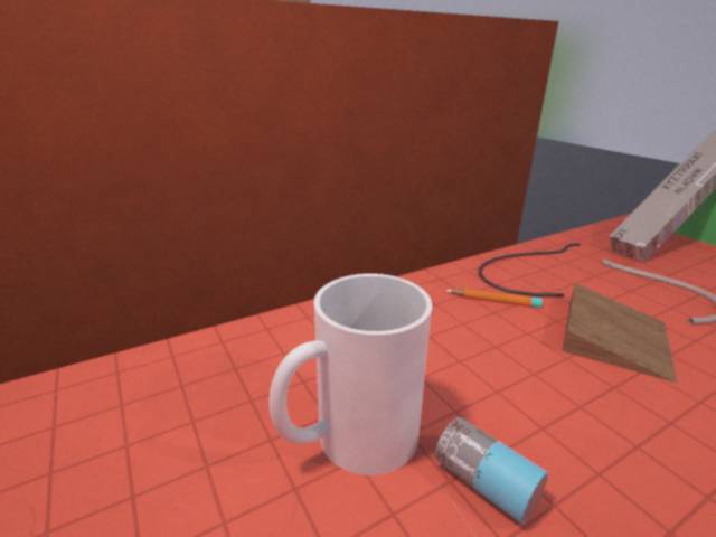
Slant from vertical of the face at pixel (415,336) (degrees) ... 0 deg
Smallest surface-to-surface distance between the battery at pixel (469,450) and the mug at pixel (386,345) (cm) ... 1.7cm
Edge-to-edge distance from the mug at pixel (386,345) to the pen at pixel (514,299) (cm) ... 19.1cm
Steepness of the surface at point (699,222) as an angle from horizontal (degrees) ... 90 deg
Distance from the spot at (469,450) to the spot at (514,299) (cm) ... 24.9cm
